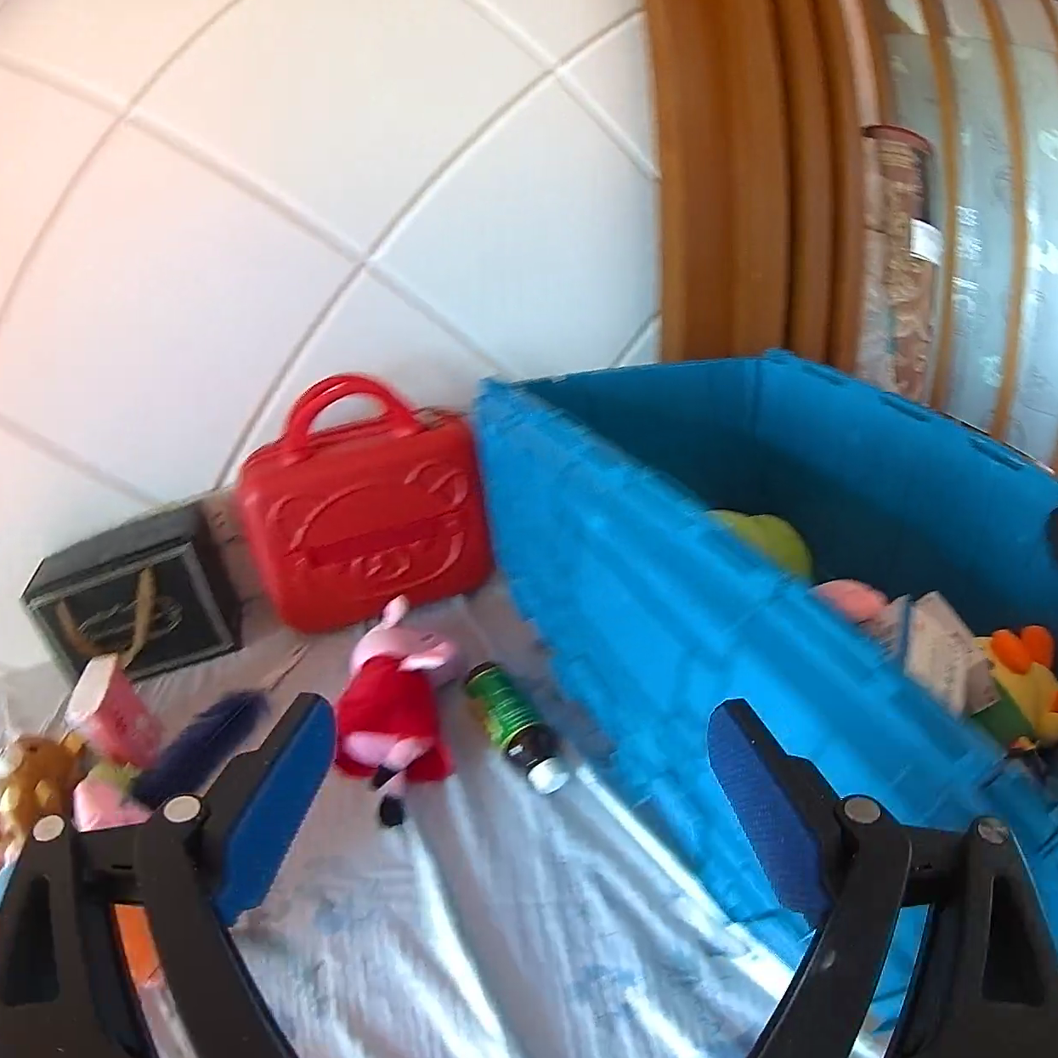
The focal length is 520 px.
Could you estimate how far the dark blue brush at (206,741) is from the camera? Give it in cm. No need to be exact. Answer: 46 cm
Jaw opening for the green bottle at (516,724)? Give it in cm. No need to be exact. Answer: 5 cm
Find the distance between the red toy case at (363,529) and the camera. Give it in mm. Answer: 566 mm
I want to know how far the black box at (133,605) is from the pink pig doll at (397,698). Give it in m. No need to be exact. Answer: 0.37 m
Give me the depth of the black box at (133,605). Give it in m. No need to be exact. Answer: 0.51 m
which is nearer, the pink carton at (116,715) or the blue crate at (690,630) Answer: the blue crate
